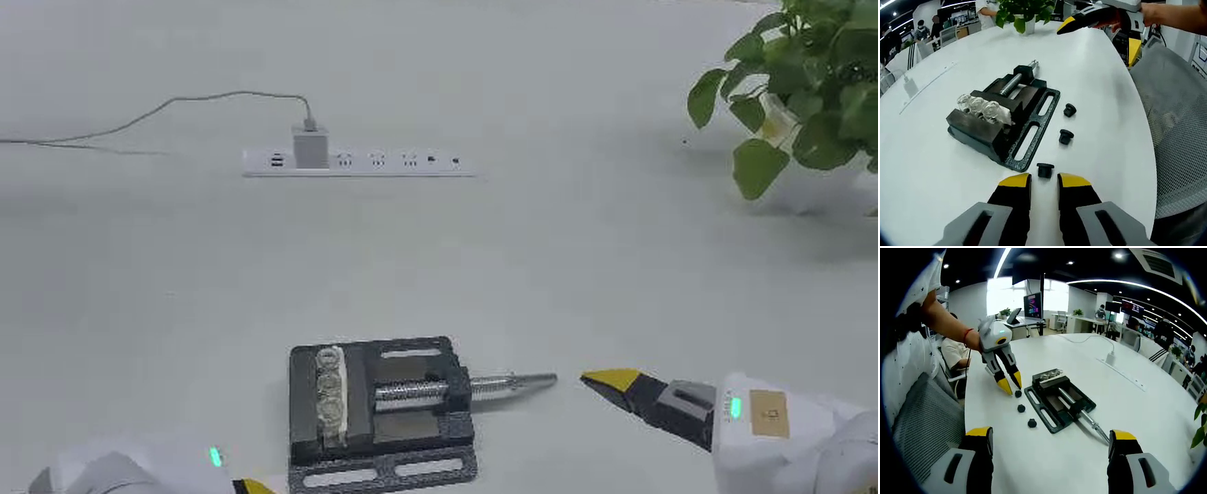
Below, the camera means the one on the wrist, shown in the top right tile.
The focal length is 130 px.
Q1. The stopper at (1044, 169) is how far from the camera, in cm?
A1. 12.4

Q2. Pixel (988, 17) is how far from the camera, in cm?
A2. 100.2

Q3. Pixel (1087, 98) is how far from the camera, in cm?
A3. 22.2

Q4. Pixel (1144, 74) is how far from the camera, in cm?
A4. 26.4

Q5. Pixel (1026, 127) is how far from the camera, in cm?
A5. 16.6

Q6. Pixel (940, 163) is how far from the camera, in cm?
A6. 12.6

